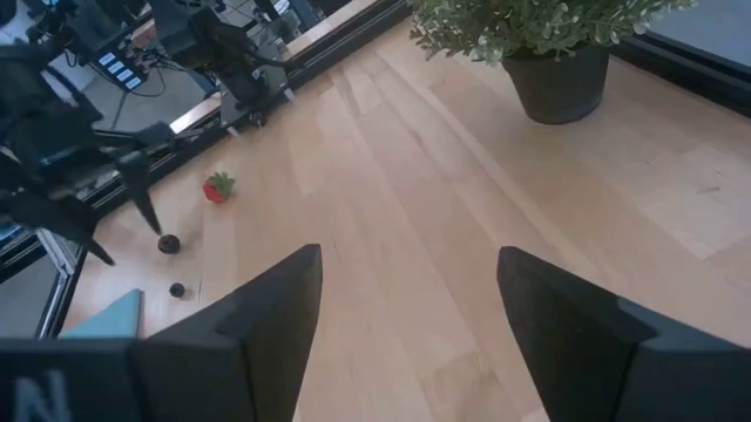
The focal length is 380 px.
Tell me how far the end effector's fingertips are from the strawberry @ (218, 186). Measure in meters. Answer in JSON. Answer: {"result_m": 0.438}
